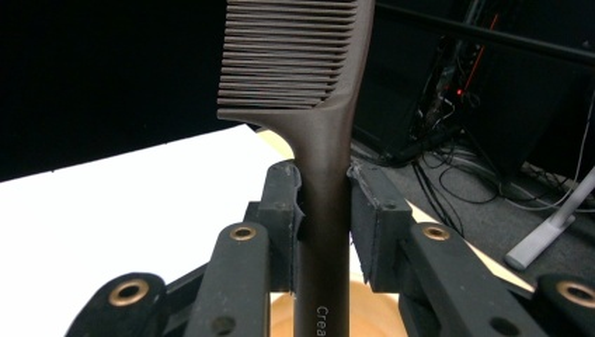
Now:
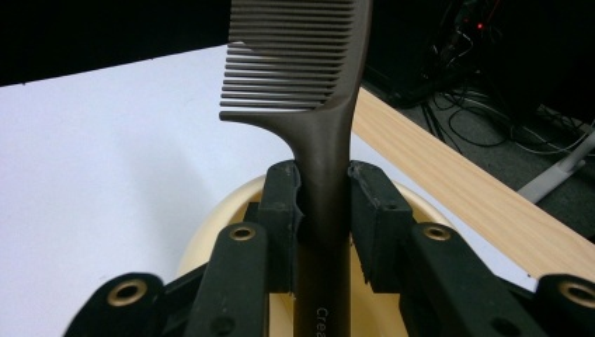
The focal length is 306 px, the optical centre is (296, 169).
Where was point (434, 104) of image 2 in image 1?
[424, 163]
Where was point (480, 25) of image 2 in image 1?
[459, 92]
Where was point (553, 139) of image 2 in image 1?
[541, 195]
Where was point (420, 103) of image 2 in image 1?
[411, 162]
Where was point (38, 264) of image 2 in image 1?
out of view
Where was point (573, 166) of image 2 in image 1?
[563, 222]
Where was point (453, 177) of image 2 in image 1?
hidden
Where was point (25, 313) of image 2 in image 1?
out of view
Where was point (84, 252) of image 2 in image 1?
out of view
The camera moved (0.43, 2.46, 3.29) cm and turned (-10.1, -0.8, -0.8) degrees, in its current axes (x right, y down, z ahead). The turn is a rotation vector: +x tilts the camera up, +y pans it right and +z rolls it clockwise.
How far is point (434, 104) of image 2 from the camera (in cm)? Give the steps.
Match in image 1: (424, 163)
Lens distortion: small
Corrected for the turn = (424, 163) rotated by (10.1, 0.8, 0.8) degrees = (432, 110)
Shift in y = 110 − 104 = 6 px, too small to triangulate
Depth by eye ≈ 155.1 cm
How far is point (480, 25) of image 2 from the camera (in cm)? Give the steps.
Match in image 1: (459, 92)
Lens distortion: small
Corrected for the turn = (459, 92) rotated by (10.1, 0.8, 0.8) degrees = (477, 33)
Shift in y = 33 − 25 = 8 px, too small to triangulate
Depth by eye ≈ 148.6 cm
